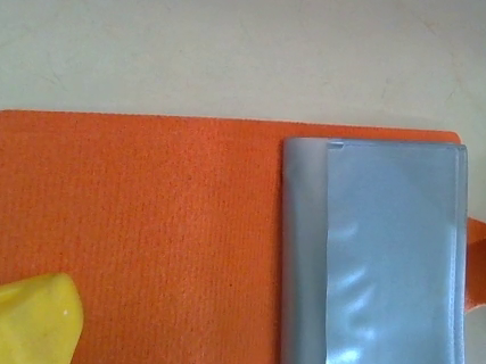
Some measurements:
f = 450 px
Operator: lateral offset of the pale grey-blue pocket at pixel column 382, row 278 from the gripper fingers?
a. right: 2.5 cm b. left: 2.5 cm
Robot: a. right: 2.5 cm
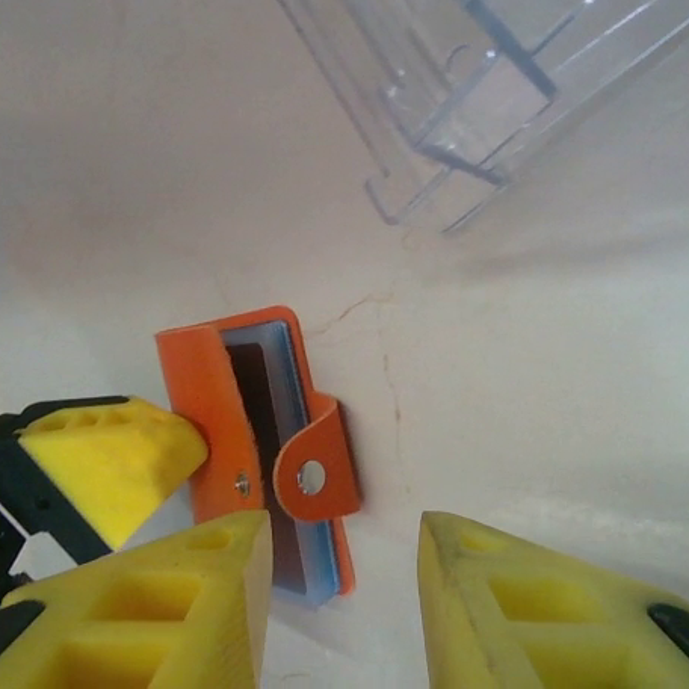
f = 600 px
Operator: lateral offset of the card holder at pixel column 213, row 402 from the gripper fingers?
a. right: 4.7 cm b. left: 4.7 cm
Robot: b. left: 4.7 cm
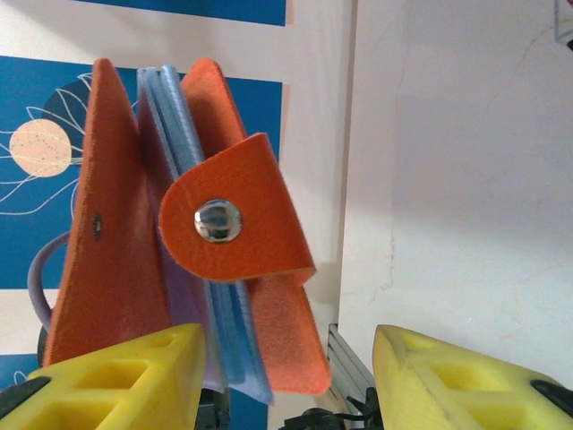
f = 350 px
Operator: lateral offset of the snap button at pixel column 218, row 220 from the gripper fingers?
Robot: Left: 1.6 cm
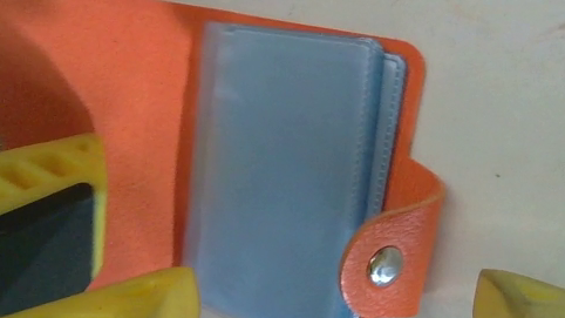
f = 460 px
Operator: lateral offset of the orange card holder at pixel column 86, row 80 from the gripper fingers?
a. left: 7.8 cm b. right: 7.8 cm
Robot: a. left: 7.8 cm
